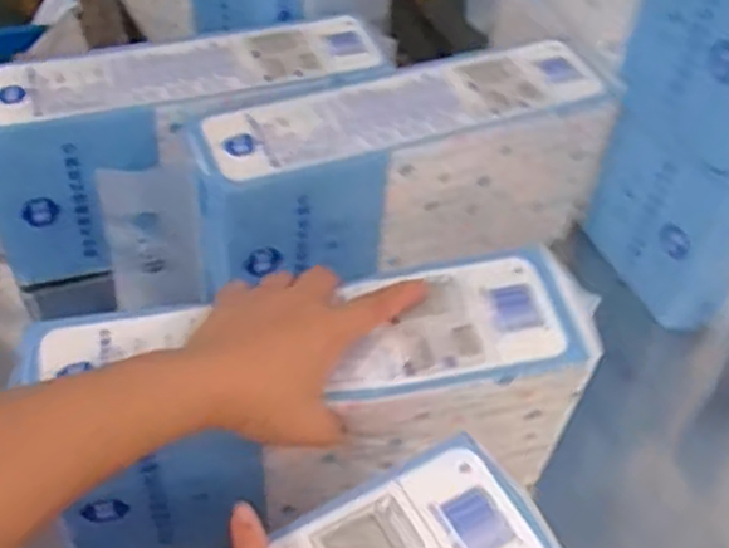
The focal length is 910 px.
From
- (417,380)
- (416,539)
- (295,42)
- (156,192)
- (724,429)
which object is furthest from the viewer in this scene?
(724,429)

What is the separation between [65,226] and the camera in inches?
27.36

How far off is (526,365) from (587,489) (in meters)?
0.492

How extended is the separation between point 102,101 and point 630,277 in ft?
1.439

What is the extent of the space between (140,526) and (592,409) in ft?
1.643

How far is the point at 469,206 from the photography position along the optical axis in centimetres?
71.4

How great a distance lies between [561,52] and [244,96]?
250 millimetres

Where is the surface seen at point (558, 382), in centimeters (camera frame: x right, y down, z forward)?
(11.2, 6.3, 53.6)

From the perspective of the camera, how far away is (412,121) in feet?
2.166

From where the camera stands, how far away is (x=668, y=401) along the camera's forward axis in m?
0.835

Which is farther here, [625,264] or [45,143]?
[625,264]

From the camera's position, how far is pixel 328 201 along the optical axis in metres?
0.644

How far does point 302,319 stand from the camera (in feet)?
1.584

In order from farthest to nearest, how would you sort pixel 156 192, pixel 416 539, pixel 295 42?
1. pixel 295 42
2. pixel 156 192
3. pixel 416 539

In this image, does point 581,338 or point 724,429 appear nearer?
point 581,338

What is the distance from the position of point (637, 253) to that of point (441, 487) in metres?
0.361

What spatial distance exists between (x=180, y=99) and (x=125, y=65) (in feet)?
0.202

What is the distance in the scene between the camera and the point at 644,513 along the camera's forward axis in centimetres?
94.3

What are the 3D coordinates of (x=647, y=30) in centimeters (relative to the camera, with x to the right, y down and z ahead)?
(20.0, -17.2, 65.9)

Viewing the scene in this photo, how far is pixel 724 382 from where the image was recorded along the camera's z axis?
2.733 feet

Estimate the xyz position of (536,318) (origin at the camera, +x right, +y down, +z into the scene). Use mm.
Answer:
(100, 26, 540)

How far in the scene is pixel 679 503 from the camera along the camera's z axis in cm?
92.0
